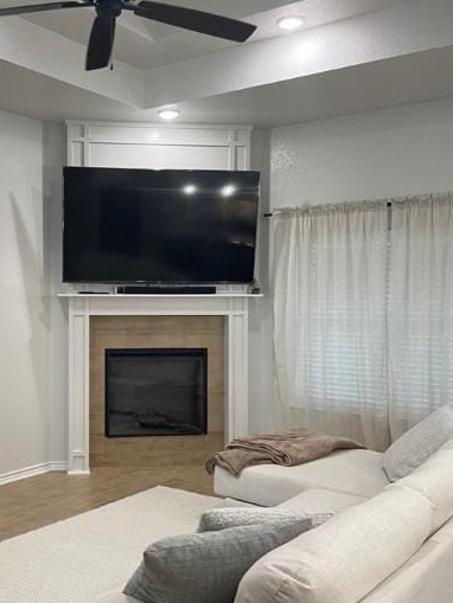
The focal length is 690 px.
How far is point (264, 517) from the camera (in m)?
2.018
